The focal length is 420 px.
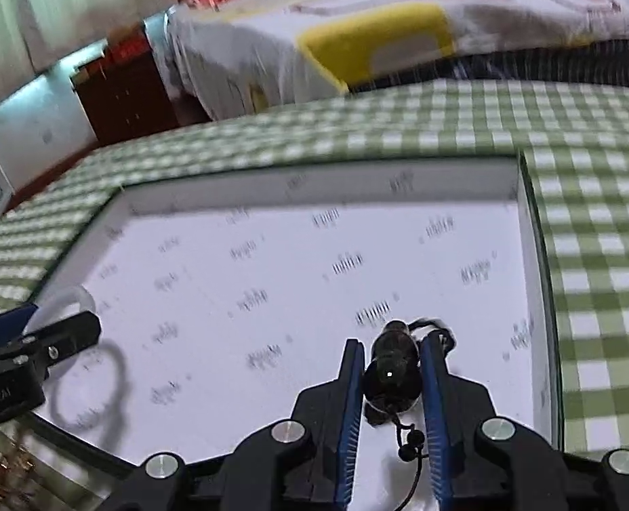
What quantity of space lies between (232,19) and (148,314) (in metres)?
0.747

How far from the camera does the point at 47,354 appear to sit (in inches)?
6.16

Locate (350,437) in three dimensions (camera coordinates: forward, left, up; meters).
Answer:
(0.080, -0.006, -0.037)

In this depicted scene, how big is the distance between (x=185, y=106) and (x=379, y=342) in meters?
2.400

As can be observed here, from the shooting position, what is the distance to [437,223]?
9.53 inches

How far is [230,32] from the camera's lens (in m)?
0.729

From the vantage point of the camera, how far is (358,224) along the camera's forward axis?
0.261 m

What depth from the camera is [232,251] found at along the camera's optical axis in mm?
278

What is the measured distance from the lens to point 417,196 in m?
0.260

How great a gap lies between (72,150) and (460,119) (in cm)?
253.7

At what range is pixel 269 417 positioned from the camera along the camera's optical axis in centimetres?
17.9

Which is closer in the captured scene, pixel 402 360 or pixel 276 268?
pixel 402 360

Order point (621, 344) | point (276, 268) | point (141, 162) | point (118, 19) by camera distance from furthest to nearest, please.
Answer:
point (118, 19), point (141, 162), point (276, 268), point (621, 344)

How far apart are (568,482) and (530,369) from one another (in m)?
0.110

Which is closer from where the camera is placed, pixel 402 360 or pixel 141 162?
pixel 402 360

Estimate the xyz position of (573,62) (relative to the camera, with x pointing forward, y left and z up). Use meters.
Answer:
(0.607, -0.470, 0.369)

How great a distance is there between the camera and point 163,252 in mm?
302
